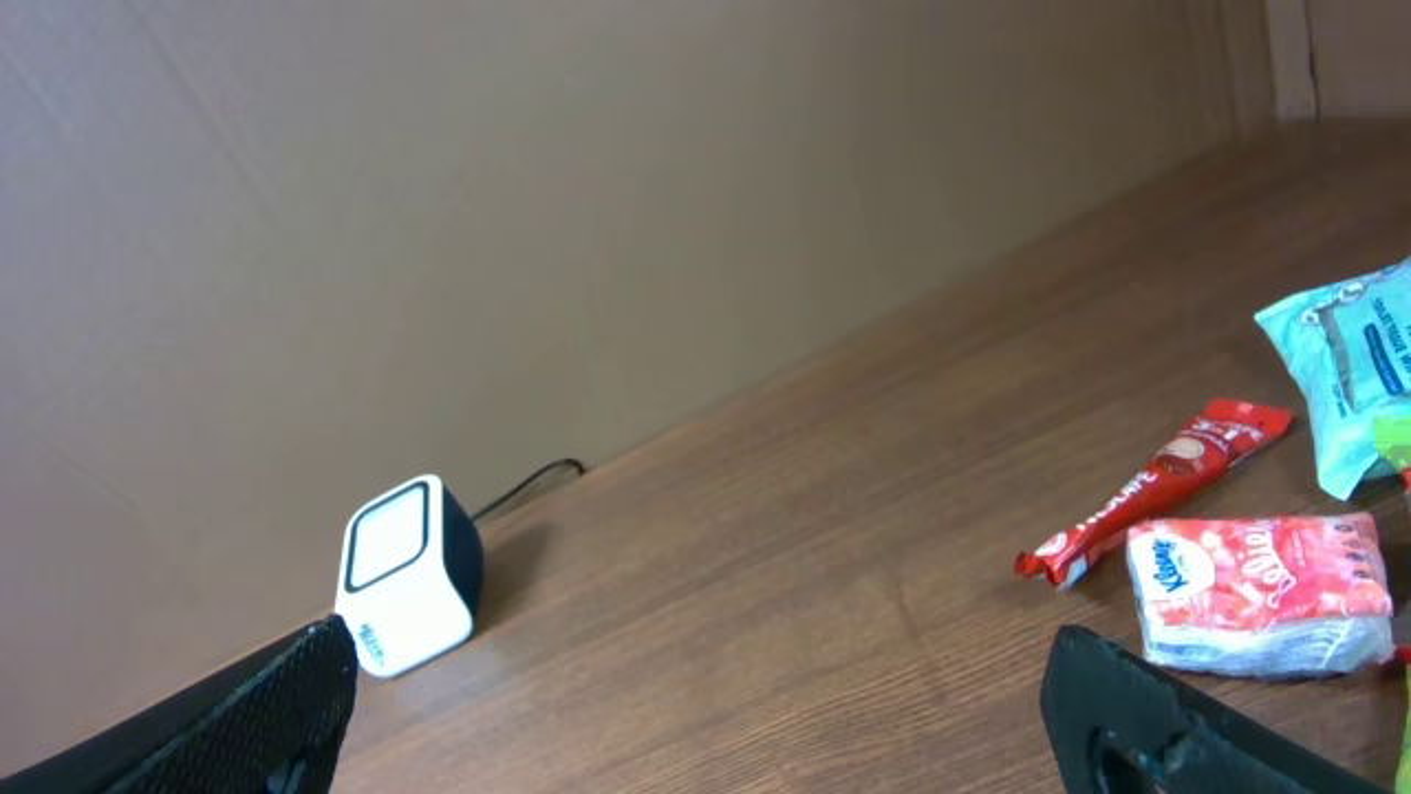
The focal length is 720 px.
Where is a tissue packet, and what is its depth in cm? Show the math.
Position in the image: (1262, 587)
Endpoints: (1258, 519), (1262, 675)
Size in pixels = sqrt((1262 - 1258)^2 + (675 - 519)^2) = 156 px
True size: about 5.4 cm
Depth = focal length * true size / size in pixels = 720 * 5.4 / 156 = 24.9 cm
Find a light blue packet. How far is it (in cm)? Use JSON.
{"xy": [1334, 327], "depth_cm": 32.6}
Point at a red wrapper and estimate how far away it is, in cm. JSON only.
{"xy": [1237, 426], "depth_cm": 33.2}
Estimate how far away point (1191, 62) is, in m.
0.587
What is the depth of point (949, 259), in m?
0.624
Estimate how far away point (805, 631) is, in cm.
36.1
